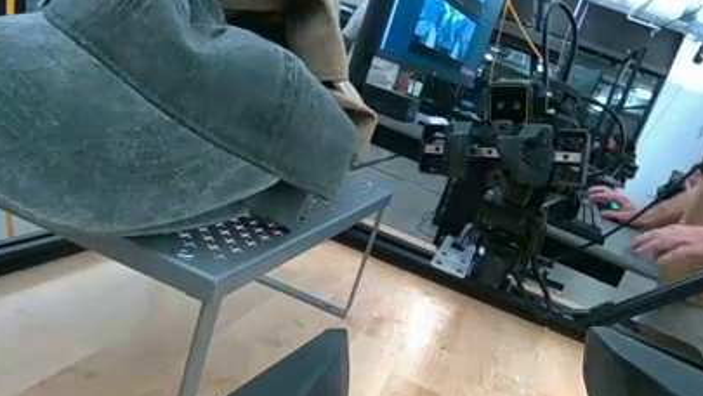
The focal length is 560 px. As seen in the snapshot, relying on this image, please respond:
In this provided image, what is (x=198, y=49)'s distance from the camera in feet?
0.919

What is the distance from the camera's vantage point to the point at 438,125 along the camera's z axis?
640mm

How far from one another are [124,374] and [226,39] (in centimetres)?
23.4

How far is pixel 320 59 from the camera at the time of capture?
0.398 meters

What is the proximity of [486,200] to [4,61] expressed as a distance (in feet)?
1.941

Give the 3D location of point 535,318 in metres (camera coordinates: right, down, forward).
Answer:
(0.244, 0.159, 0.713)

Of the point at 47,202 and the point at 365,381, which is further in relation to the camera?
the point at 365,381

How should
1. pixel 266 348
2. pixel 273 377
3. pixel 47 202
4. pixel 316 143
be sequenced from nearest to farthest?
pixel 273 377 < pixel 47 202 < pixel 316 143 < pixel 266 348

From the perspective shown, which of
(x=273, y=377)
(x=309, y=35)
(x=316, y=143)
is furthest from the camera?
(x=309, y=35)

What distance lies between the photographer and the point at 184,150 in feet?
0.917

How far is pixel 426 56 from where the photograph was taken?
1.447 metres

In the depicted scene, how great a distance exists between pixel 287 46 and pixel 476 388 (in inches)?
13.22

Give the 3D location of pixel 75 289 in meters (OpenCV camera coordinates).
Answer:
(-0.220, 0.074, 0.470)

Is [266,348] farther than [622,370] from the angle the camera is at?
Yes

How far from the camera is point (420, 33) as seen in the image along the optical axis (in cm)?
136.2

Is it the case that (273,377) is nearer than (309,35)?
Yes

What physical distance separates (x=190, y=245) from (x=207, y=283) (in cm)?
3.0

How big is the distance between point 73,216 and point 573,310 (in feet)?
2.225

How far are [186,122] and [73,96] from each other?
1.92 inches

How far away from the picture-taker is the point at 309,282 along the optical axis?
24.69 inches

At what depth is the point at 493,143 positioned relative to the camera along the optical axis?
613 millimetres

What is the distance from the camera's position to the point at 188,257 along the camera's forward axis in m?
0.259

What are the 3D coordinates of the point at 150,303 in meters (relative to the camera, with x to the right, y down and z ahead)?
(-0.167, 0.088, 0.482)
